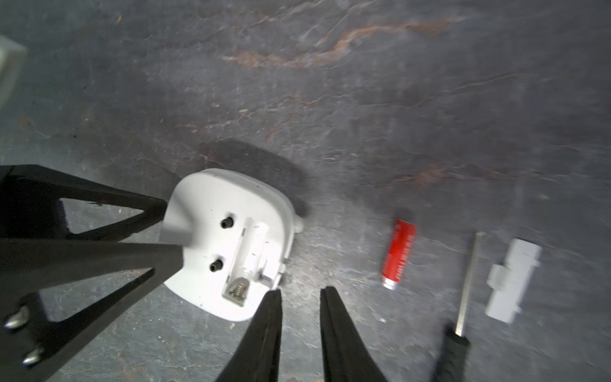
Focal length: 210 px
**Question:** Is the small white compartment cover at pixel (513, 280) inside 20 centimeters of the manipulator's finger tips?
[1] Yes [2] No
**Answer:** [1]

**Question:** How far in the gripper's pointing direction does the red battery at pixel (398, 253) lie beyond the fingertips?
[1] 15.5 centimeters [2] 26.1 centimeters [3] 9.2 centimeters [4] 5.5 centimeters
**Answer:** [4]

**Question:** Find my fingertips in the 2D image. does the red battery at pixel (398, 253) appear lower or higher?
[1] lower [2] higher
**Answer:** [2]

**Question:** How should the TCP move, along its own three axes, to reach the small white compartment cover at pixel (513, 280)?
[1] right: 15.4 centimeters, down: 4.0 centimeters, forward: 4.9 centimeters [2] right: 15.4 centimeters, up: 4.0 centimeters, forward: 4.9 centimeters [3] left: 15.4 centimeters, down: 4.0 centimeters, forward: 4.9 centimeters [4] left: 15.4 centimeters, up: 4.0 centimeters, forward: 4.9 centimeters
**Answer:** [1]

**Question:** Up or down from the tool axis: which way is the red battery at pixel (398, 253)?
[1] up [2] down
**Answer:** [2]

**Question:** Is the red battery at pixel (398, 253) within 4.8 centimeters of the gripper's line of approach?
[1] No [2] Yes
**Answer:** [1]

